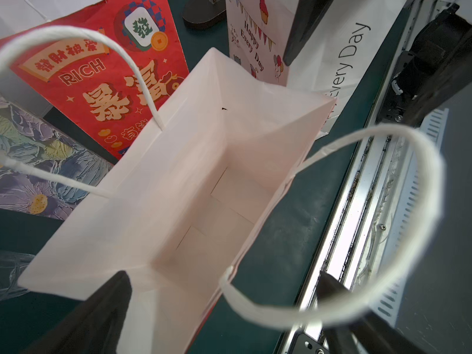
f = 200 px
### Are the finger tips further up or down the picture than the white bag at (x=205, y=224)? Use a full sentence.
In the picture, the finger tips appear further down.

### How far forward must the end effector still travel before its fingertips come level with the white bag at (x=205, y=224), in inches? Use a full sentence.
The gripper's remaining advance to be level with the white bag at (x=205, y=224) is 9.0 in.

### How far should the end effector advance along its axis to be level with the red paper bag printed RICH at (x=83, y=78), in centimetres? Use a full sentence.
The approach-axis offset between the TCP and the red paper bag printed RICH at (x=83, y=78) is 23.9 cm.

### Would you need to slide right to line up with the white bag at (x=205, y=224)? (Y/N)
N

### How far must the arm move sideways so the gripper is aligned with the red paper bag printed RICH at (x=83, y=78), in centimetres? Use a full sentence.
To line the gripper up with the red paper bag printed RICH at (x=83, y=78), it needs to move 19.4 cm left.

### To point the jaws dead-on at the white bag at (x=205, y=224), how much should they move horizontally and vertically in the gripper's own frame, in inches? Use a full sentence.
Aligning the claw with the white bag at (x=205, y=224) in the tool frame takes 1.3 in left and 6.5 in down.

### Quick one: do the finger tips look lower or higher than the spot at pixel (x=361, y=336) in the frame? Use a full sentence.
In the frame, the finger tips appear higher than the spot at pixel (x=361, y=336).

